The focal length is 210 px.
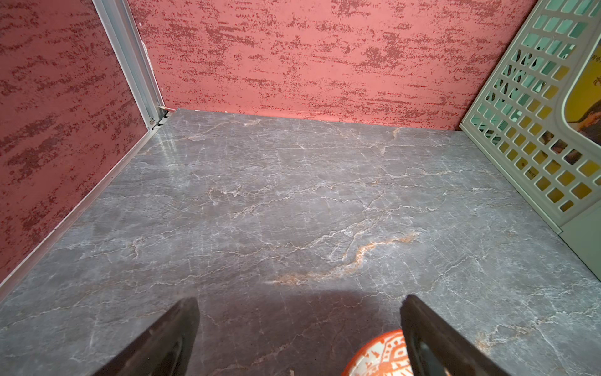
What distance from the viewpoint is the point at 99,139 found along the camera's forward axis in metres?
0.322

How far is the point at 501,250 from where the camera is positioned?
23.7cm

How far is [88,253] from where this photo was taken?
0.656 feet

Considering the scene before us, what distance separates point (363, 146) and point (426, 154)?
10.8 centimetres

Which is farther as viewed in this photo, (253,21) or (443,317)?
(253,21)

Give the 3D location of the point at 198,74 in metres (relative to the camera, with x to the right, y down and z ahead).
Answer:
(-0.184, -0.195, 0.391)

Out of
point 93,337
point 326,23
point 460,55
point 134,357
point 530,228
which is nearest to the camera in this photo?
point 134,357

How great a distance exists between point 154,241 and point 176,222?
2.5 centimetres

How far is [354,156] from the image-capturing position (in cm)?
34.0

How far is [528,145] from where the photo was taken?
30.3 cm

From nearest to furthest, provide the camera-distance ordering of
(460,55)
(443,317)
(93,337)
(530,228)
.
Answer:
1. (93,337)
2. (443,317)
3. (530,228)
4. (460,55)

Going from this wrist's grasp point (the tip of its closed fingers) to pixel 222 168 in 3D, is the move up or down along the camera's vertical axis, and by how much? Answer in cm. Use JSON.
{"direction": "up", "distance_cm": 7.4}

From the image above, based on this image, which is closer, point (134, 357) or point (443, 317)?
point (134, 357)

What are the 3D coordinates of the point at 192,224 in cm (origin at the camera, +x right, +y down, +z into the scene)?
(-11.5, 3.8, 23.0)

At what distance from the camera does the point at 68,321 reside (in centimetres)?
16.2

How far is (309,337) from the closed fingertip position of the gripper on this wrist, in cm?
9.5

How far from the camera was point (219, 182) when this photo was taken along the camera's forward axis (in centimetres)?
27.8

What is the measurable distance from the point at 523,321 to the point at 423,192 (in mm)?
151

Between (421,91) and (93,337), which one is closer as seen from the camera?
(93,337)

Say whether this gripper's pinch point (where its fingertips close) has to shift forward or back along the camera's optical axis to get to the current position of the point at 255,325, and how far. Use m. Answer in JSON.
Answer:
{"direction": "forward", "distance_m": 0.075}

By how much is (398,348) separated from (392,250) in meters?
0.113

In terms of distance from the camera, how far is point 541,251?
0.240 metres

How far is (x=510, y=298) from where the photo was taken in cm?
20.0

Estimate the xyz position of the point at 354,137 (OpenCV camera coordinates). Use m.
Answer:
(0.101, -0.083, 0.379)

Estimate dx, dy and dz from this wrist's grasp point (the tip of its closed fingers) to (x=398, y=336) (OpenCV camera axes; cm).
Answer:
(5.9, 3.1, 2.8)

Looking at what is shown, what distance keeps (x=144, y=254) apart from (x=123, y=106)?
29.0 centimetres
